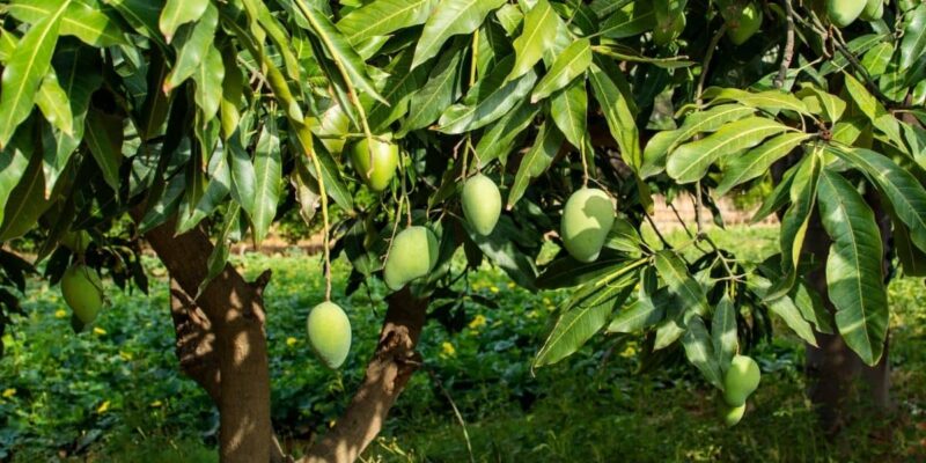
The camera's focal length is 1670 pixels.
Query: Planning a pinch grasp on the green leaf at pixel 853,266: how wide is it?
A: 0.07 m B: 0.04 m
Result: A
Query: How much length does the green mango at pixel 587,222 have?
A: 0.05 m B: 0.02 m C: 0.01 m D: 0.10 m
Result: D
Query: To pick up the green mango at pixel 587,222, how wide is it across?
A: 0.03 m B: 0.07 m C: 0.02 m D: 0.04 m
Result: B
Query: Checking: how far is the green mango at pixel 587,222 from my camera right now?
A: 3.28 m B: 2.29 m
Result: B
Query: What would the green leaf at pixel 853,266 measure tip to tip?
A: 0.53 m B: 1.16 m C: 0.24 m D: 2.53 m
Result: C
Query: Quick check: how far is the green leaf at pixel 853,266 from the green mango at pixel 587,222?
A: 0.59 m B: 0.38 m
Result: B
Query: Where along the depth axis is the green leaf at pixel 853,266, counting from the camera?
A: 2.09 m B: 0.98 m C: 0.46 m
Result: A
